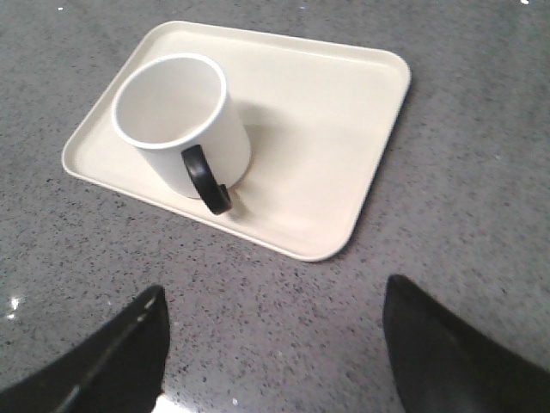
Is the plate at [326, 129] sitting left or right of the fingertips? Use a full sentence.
In this image, the plate at [326, 129] sits on the gripper's right.

